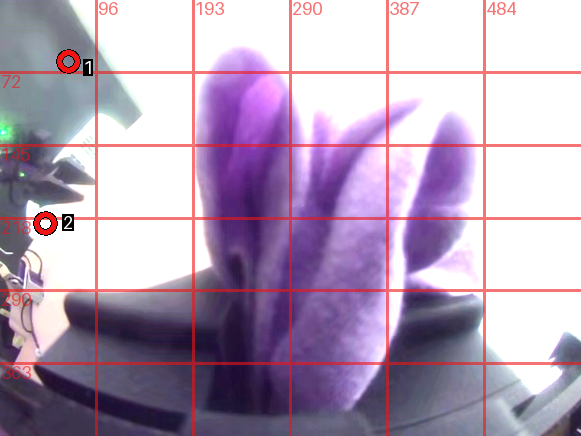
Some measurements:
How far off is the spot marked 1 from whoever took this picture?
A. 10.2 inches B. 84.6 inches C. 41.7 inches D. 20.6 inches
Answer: C
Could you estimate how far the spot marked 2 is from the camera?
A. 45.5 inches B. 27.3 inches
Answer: B
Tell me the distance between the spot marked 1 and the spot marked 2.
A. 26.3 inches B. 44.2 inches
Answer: B
